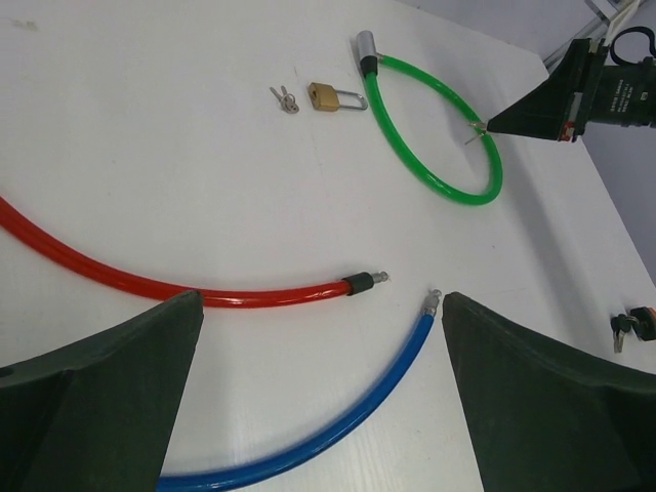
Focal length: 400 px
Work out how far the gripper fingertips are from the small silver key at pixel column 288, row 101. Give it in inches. approx 12.1 in
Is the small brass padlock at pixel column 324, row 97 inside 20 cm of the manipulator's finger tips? no
